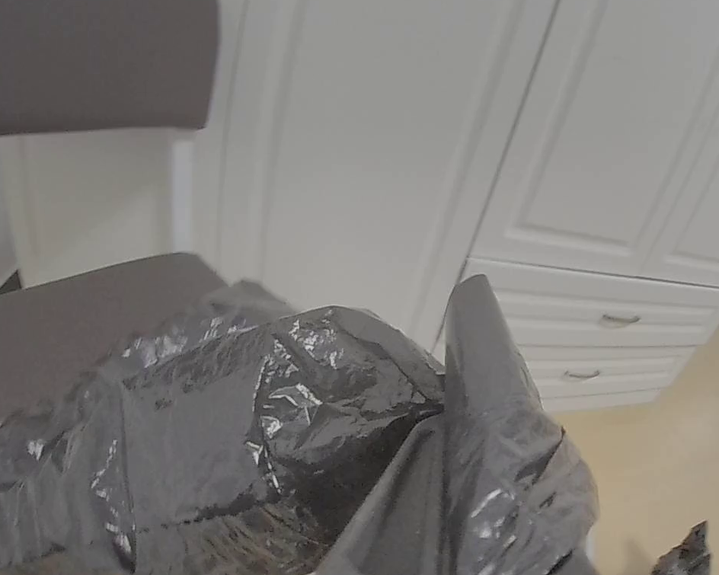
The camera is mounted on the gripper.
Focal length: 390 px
1. distance from camera to the spot at x=616, y=136? Reply in plain English.
It's roughly 0.515 m from the lens.
2. Report the depth value at the spot at x=654, y=90. Reply in plain English.
Roughly 0.464 m.
3. Which is closest to the camera between the spot at x=544, y=361 and the spot at x=302, y=266? Reply in plain English.
Looks like the spot at x=302, y=266.
4. Ranking the spot at x=679, y=303 and the spot at x=355, y=23 by distance from the camera, which comes out farther? Reply in plain English.
The spot at x=679, y=303 is the more distant one.
5. Range to the spot at x=710, y=511? Reply in plain English.
0.685 m.
6. Please estimate how far the spot at x=544, y=361 lies from the spot at x=616, y=136. Reply in plain English.
0.510 m
7. What's the distance between the spot at x=302, y=266 and the spot at x=710, y=511? Reply in plain English.
That's roughly 1.125 m.
